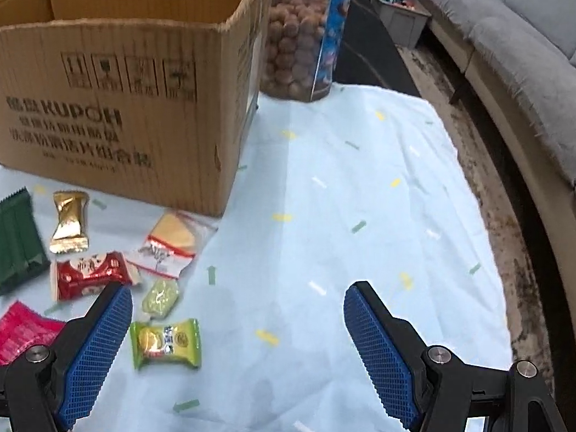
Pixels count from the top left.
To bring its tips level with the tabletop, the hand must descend 3.4 inches.
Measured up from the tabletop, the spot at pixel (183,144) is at 2.9 inches.
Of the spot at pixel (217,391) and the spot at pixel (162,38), the spot at pixel (217,391) is lower.
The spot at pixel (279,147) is 0.0 inches above the tabletop.
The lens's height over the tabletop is 8.3 inches.
